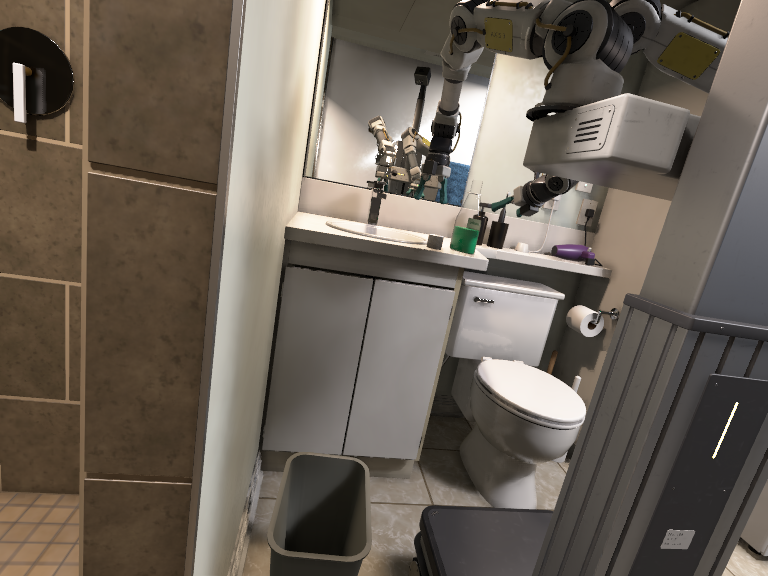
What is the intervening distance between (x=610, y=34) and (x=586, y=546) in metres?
0.727

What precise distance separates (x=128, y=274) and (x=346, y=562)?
0.650m

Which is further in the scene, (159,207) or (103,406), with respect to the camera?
(103,406)

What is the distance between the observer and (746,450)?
20.75 inches

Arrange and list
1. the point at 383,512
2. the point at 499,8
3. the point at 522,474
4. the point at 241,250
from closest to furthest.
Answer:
1. the point at 241,250
2. the point at 499,8
3. the point at 383,512
4. the point at 522,474

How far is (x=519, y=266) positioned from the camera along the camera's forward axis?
70.96 inches

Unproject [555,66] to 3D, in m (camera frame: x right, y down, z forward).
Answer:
(0.254, -0.328, 0.588)

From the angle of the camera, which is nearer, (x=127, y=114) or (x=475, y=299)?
(x=127, y=114)

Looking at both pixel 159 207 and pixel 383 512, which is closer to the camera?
pixel 159 207

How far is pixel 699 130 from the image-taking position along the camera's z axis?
0.502m

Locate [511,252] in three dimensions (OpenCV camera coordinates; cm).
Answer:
(50.9, -14.2, 158.4)

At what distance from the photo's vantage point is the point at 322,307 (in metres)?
1.172

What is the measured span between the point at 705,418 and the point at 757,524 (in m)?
1.417

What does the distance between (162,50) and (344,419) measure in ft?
3.742

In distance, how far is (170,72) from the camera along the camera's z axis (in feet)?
1.061

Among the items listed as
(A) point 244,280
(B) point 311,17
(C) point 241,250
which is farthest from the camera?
(B) point 311,17

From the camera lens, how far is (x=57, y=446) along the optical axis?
1002 mm

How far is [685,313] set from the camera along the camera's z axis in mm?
479

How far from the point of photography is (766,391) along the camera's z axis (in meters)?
0.506

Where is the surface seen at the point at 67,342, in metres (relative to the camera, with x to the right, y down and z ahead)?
(-0.750, 0.129, 0.942)

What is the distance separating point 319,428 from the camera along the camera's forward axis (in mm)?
1274

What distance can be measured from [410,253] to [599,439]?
696 millimetres

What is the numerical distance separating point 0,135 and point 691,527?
4.591 feet
